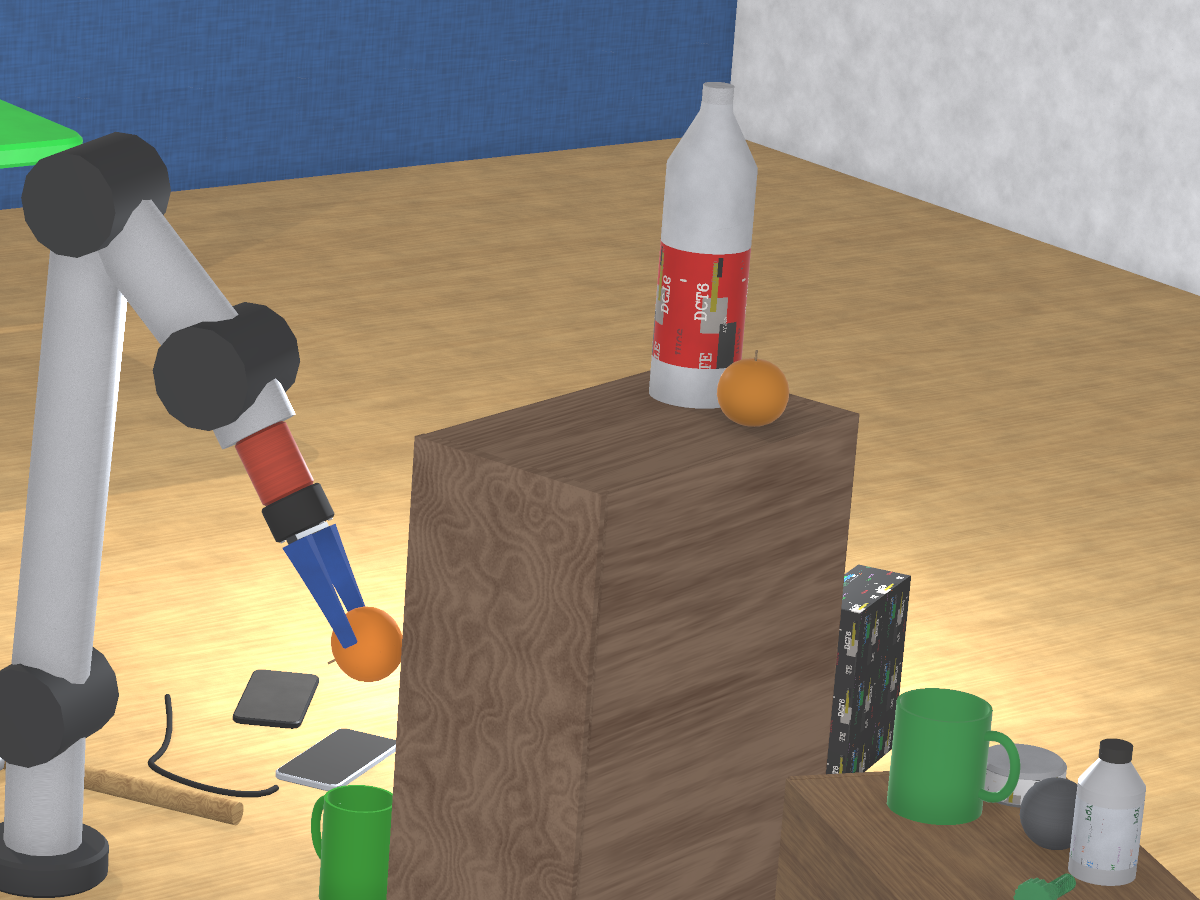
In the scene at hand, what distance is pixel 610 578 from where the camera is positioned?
3.784 metres

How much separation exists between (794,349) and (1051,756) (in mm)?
2342

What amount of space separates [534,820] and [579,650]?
184 mm

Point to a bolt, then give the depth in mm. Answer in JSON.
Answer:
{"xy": [1045, 888], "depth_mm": 3644}

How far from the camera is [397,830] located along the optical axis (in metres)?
3.990

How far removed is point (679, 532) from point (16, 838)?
776 millimetres

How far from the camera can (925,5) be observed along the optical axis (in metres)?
7.161

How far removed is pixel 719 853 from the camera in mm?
4039

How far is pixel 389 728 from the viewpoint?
182.25 inches

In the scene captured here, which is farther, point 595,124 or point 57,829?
point 595,124

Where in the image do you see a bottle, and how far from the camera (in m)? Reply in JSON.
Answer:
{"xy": [1108, 818], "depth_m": 3.731}

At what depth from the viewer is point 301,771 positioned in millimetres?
4466

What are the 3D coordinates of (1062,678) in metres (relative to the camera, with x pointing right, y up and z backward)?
(0.551, -0.272, -4.943)

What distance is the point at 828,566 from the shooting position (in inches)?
160.22

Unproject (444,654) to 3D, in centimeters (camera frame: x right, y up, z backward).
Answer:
(-14.6, -19.2, -390.7)

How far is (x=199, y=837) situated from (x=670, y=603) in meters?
0.691

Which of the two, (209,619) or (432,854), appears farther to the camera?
(209,619)

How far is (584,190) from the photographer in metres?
7.122

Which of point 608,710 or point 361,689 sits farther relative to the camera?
point 361,689
